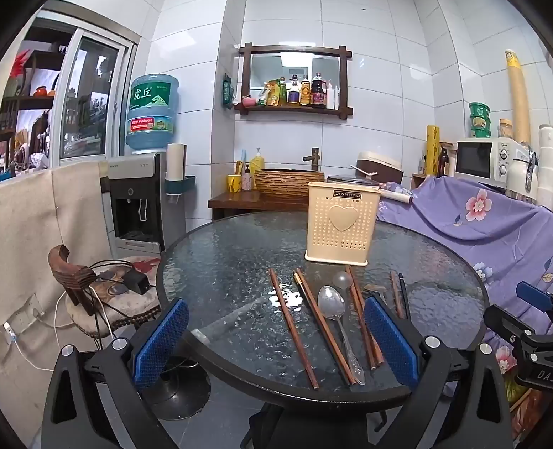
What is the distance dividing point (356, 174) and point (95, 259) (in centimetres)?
159.6

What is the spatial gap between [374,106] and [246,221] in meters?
1.254

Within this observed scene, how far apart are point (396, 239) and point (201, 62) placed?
1267 mm

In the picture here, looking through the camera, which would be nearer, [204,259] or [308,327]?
[308,327]

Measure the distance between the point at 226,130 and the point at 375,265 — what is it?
117.0 centimetres

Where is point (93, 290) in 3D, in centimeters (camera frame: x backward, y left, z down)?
(-39.0, 46.5, 16.1)

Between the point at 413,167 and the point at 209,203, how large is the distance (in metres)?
1.409

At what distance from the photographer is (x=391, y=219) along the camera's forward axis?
0.954 m

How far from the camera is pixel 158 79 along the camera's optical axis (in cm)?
75.9

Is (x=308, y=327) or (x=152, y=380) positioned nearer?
(x=152, y=380)

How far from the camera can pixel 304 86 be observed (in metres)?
1.199

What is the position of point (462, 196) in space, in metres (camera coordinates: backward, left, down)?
(-0.794, -0.933, -0.155)

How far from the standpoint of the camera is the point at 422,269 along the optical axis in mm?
407

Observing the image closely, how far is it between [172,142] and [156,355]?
1209mm

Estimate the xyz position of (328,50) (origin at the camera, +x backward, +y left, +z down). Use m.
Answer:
(-1.127, -0.358, -1.220)

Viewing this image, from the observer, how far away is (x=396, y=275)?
387mm

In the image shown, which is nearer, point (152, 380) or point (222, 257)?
point (152, 380)

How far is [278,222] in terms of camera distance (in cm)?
71.8

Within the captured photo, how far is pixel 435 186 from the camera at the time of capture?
1.031m

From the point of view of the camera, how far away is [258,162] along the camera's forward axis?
4.538 ft

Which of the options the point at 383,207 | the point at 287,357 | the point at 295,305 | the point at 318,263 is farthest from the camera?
the point at 383,207

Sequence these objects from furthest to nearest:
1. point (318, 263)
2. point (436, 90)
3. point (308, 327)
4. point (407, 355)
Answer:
point (436, 90), point (318, 263), point (308, 327), point (407, 355)

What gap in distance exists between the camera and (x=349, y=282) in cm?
34.7
